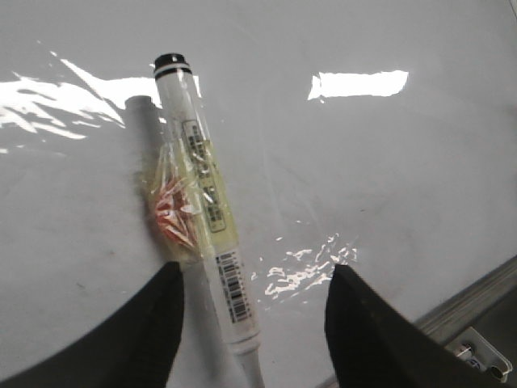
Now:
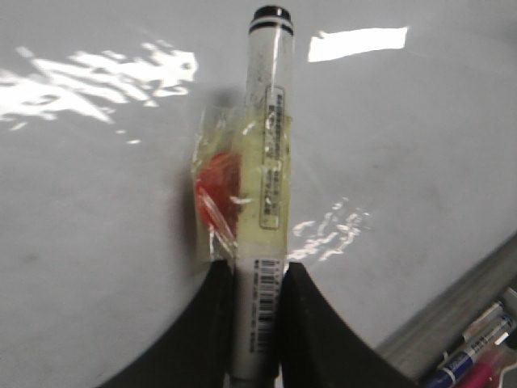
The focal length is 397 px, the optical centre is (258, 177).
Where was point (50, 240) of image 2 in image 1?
[118, 241]
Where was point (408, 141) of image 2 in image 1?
[392, 192]
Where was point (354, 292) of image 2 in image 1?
hidden
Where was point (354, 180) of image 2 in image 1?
[346, 220]
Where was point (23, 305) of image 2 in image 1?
[95, 287]
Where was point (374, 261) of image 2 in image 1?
hidden
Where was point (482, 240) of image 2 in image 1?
[450, 283]
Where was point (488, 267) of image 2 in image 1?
[453, 307]
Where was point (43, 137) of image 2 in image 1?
[119, 164]
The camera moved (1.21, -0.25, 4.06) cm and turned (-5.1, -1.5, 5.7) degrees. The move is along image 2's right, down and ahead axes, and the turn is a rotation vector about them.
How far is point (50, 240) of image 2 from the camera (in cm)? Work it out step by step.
In image 1: (118, 241)
Lens distortion: small
Without the rotation = (118, 241) rotated by (5.1, 1.5, -5.7) degrees = (136, 218)
Shift in x = 136 - 50 = 86 px
Pixels from centre = 136 - 258 = -122 px
Depth = (focal length × move right - pixels from centre × move ahead) / shift = (397 × 1.21 - (-122) × 4.06) / 86 = (480.37 - (-495.32)) / 86 = 975.69 / 86 = 11.3 cm
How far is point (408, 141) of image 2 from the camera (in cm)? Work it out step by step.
In image 1: (392, 192)
Lens distortion: small
Without the rotation = (392, 192) rotated by (5.1, 1.5, -5.7) degrees = (403, 143)
Shift in x = 403 - 408 = -5 px, too small to triangulate
Estimated depth ≈ 22.1 cm
